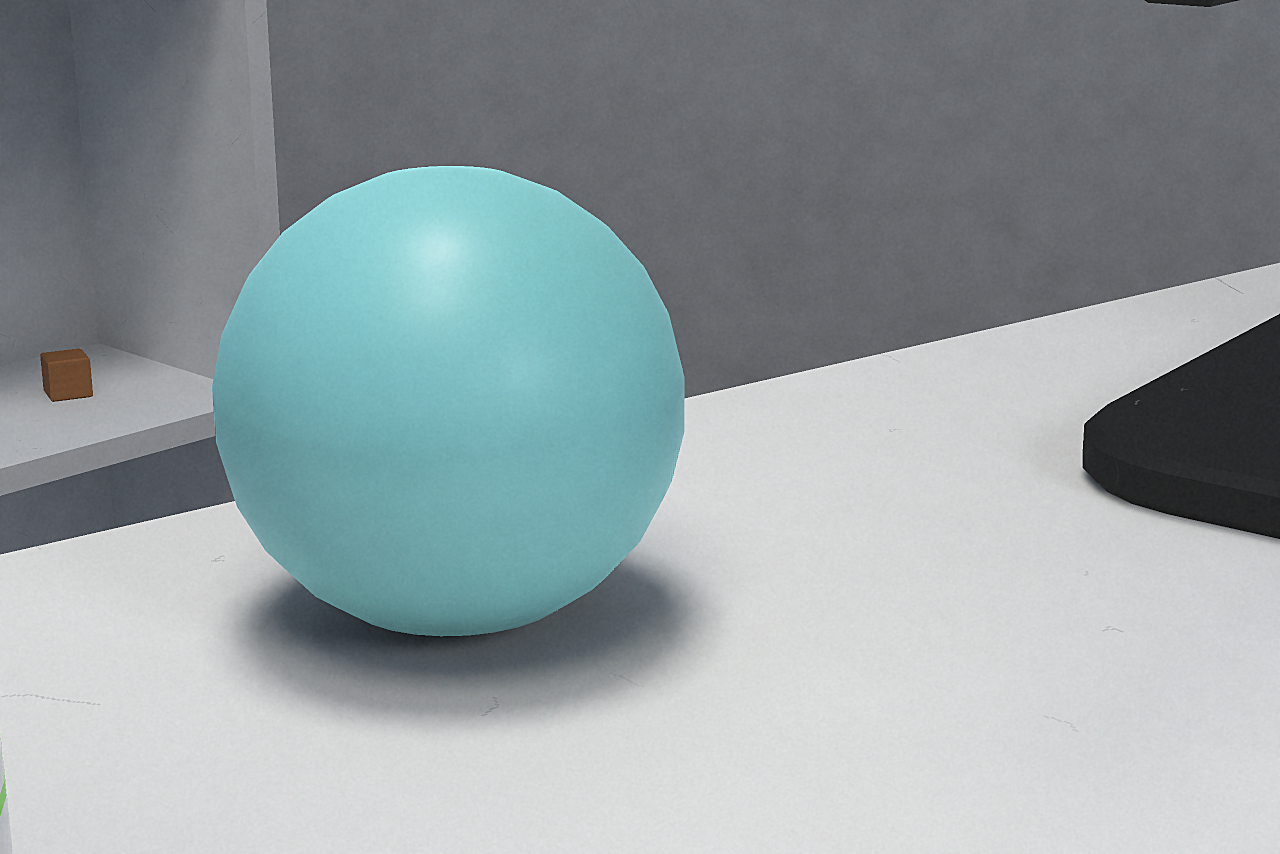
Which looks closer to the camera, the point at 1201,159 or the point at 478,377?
the point at 478,377

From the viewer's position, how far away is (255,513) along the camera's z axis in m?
0.299

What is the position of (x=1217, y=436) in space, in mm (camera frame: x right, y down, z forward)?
(103, 2, 378)

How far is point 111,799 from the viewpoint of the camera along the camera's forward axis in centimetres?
27.0

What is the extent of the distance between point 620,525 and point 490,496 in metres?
0.023

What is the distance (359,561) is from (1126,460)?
0.486ft

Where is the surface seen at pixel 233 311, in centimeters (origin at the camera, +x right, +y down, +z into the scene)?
(-5.9, -1.7, 30.5)

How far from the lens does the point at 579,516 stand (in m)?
0.292

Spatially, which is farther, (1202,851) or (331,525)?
(331,525)

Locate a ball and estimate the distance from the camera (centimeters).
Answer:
(449, 401), 28.1 centimeters

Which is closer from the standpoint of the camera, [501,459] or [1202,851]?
[1202,851]

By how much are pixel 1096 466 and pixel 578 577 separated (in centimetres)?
12.1

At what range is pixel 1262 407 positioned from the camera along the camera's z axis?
395 mm

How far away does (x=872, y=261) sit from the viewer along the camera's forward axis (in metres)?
2.774

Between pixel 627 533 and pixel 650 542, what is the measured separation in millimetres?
54

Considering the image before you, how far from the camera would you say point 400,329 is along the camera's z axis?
0.925 feet

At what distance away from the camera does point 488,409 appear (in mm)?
282

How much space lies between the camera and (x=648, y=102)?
2.701 m
